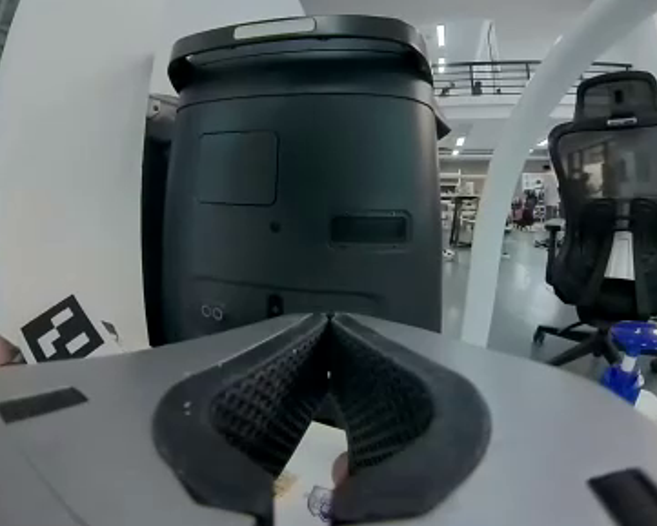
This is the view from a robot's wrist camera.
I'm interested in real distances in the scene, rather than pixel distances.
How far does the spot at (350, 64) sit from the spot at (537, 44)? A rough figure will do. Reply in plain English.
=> distance from the spot at (537, 44) to the spot at (350, 64) is roughly 624 cm
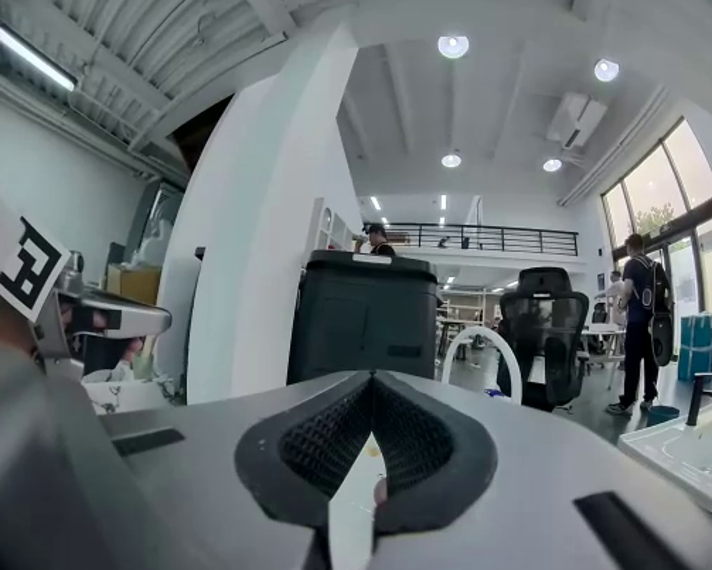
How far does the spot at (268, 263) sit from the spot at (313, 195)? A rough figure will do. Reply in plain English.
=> distance from the spot at (313, 195) to the spot at (268, 263) is roughly 35 cm
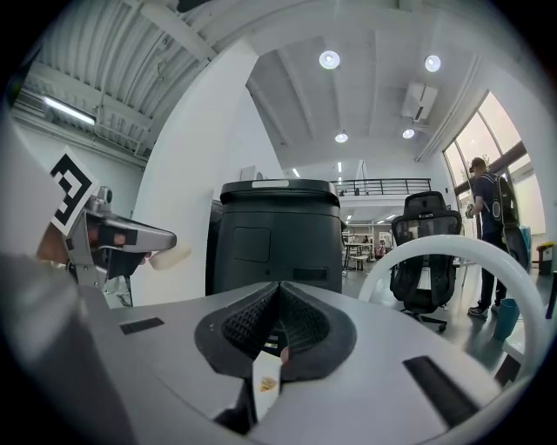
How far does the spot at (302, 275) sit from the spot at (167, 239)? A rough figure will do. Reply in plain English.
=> distance from the spot at (167, 239) to the spot at (302, 275) is roughly 40 cm
